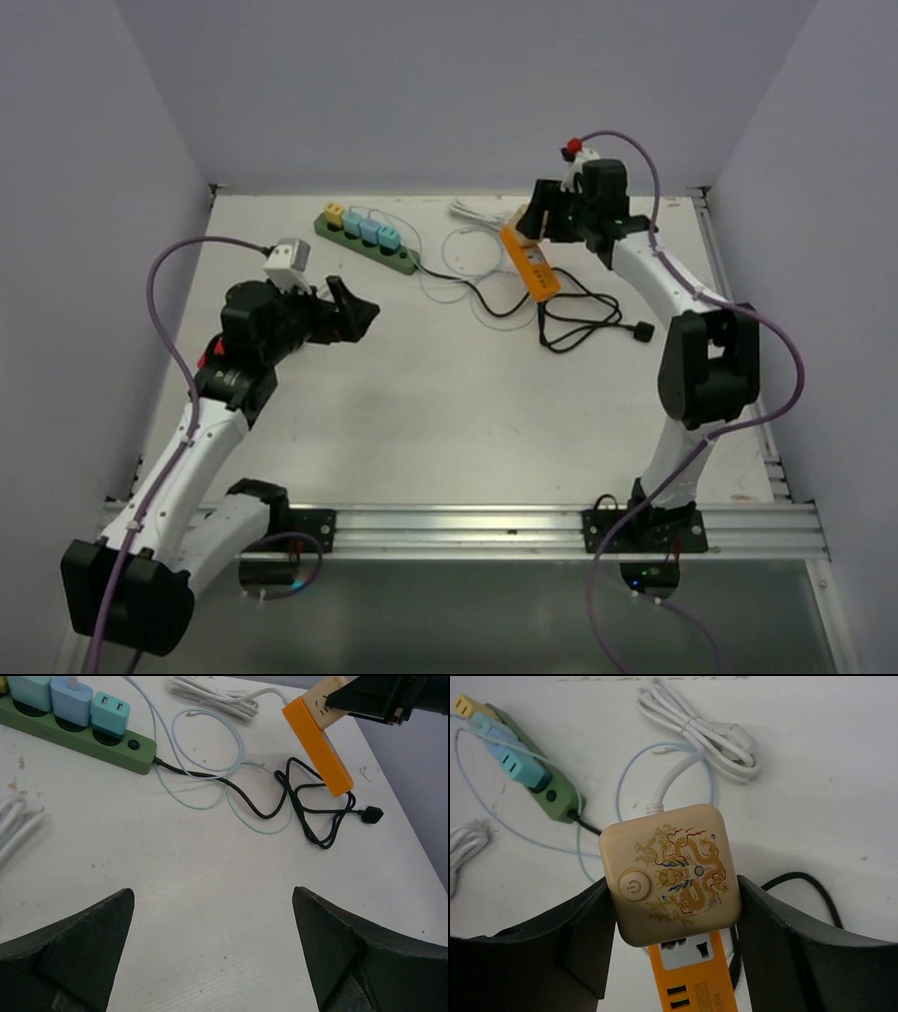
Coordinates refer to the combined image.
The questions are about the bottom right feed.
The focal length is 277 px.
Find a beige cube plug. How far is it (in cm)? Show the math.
Pixel: (670, 872)
Edge pixels: (656, 813), (684, 937)
Size in the image = √((684 - 656)² + (937 - 813)²) = 127 px
Real size ≈ 5.5 cm
Depth = focal length × real size / size in the image = 277 × 5.5 / 127 = 12.0 cm
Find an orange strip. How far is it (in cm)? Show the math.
Pixel: (695, 976)
Edge pixels: (657, 986), (728, 971)
Size in the image = √((728 - 657)² + (986 - 971)²) = 73 px
Real size ≈ 4.7 cm
Depth = focal length × real size / size in the image = 277 × 4.7 / 73 = 17.8 cm
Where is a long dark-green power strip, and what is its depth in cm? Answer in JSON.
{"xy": [555, 802], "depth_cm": 35.9}
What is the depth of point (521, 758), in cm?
33.0
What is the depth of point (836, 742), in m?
0.27
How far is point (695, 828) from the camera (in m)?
0.12
